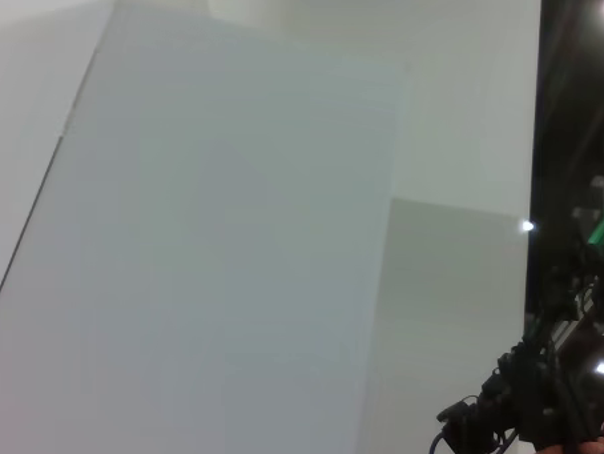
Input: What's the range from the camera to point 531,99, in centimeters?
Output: 213.2 centimeters
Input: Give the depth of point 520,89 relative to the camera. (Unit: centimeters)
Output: 214.6 centimeters
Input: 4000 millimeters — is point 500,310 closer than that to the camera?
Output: yes
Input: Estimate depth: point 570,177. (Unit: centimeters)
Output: 494.1 centimeters
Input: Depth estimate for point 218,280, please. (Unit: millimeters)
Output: 860 millimeters
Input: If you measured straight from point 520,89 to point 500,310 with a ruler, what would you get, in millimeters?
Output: 632 millimeters
